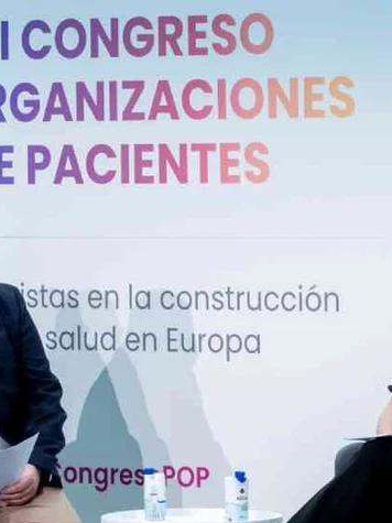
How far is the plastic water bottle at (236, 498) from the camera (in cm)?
1085.6
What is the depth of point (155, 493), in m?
10.931
